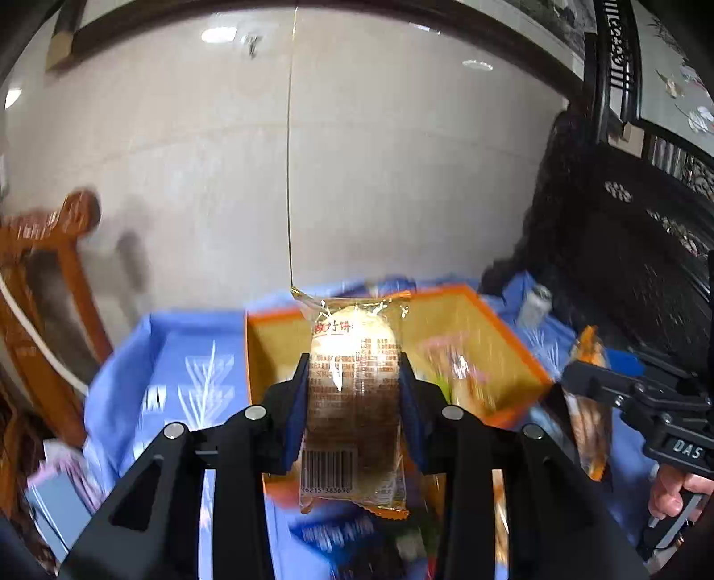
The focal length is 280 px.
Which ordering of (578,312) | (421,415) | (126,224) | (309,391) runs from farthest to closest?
(578,312)
(126,224)
(309,391)
(421,415)

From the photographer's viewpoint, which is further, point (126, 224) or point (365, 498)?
point (126, 224)

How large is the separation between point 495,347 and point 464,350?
6.2 cm

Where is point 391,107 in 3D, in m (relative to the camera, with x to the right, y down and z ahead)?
(0.058, -0.284, 0.347)

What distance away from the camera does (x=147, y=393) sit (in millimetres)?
322

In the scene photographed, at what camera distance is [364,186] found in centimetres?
41.9

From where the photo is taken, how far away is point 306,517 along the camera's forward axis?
0.229m

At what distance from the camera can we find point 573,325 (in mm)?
447

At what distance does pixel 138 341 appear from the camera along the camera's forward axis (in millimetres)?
328

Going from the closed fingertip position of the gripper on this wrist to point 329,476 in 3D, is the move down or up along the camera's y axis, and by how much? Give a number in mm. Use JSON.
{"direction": "down", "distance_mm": 33}

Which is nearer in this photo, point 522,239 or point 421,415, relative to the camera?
point 421,415

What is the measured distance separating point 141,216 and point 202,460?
1.447ft

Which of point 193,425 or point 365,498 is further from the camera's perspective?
point 193,425

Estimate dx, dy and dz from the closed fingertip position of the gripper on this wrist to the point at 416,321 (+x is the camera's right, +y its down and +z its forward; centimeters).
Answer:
(10.0, 0.8, 29.6)

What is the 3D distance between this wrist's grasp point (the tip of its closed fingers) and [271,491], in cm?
13.7

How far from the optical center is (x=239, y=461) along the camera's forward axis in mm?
54

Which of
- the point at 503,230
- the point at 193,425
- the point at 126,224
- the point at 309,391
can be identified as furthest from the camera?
the point at 503,230

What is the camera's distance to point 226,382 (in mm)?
369

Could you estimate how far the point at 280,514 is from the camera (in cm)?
22.7

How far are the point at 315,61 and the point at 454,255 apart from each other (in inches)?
17.76

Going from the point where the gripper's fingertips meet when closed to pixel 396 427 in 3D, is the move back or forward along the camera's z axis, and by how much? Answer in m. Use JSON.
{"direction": "back", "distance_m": 0.032}

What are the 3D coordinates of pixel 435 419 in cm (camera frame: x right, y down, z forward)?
(2.5, 3.8, 7.5)

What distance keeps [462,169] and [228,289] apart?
477 mm

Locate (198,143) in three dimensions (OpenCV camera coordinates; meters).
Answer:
(-0.222, -0.215, 0.307)

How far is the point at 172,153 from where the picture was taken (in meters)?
0.300

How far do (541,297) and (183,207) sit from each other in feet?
2.210

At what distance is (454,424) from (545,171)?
54.3 centimetres
